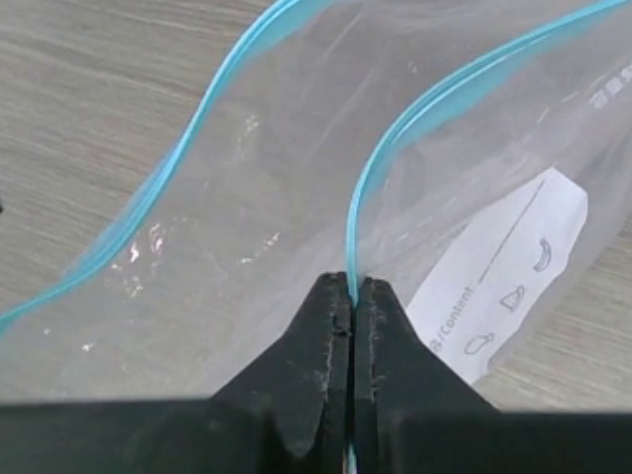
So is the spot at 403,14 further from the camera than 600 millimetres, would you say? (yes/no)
no
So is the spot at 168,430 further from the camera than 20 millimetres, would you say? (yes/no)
yes
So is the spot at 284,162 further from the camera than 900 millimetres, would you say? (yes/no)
no
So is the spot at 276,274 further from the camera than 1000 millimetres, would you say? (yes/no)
no
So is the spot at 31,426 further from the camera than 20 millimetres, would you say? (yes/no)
yes
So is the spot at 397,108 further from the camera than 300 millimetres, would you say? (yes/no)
yes
